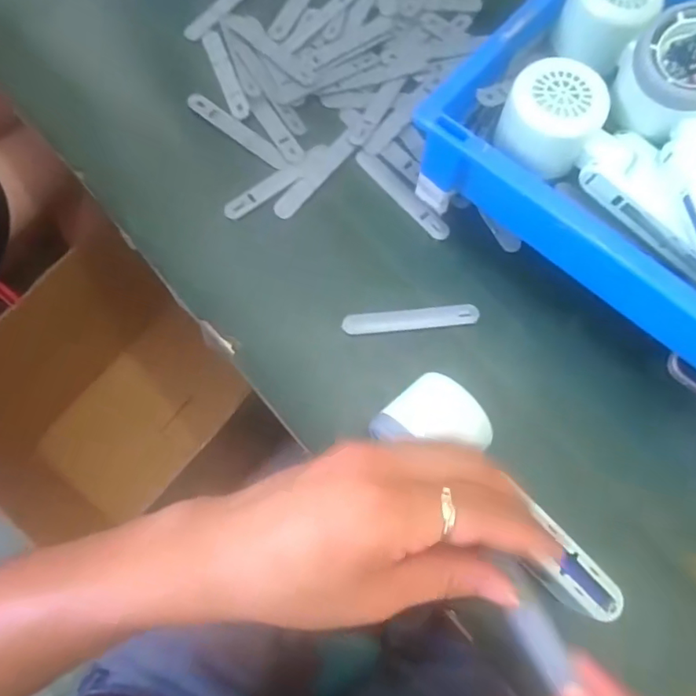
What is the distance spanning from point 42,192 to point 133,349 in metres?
0.26

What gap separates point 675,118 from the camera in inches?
12.02

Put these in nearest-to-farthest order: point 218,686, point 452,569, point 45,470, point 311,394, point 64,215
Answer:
point 452,569 < point 311,394 < point 218,686 < point 64,215 < point 45,470

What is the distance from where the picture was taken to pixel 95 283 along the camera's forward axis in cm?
69.2

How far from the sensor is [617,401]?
378 millimetres

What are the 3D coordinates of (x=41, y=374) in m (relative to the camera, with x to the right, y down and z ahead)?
(-0.392, 0.034, 0.691)

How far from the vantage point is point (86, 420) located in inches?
31.50

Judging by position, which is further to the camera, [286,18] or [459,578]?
[286,18]

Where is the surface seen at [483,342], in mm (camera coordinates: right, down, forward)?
(96, -4, 382)

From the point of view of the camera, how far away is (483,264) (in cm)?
39.3

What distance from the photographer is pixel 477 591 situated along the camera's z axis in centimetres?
23.0

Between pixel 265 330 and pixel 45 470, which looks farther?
pixel 45 470

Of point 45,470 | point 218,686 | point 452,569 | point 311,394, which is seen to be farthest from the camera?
point 45,470

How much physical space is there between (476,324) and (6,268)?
1.917 ft

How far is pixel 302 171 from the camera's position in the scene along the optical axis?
40.9 cm

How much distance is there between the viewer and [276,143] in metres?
0.41

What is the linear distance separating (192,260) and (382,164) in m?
0.16

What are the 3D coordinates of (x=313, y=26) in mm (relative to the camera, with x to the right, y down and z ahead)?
(-28, -264, 444)

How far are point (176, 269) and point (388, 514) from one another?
0.832 feet

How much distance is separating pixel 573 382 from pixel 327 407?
175 mm

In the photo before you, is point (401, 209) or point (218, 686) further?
point (218, 686)

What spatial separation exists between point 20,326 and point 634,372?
62.4 centimetres

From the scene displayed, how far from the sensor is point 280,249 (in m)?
0.39
